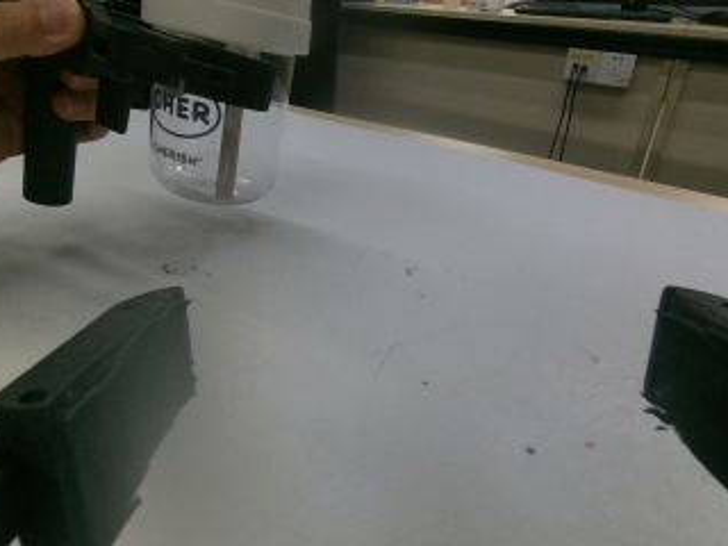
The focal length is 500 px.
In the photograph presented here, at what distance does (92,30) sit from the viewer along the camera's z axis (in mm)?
198

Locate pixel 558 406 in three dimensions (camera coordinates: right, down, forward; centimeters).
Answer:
(7.5, 5.1, 18.8)

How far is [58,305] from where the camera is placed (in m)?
0.24

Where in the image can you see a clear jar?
[219,135]

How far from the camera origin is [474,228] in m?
0.32

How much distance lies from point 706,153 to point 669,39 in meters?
0.31

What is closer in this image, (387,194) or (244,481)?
(244,481)

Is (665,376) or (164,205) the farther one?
(164,205)

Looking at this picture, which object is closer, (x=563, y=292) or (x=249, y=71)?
(x=249, y=71)

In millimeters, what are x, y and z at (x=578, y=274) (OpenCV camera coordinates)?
(120, 1, 273)

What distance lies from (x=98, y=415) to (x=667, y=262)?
12.19 inches

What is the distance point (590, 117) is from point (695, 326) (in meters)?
1.50

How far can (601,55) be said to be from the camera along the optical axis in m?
1.30

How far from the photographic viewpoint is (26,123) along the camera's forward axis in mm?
250

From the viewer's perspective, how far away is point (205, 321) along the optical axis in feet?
0.75

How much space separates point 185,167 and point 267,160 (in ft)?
0.15

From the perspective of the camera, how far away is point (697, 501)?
0.502 ft

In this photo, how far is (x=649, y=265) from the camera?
0.28m
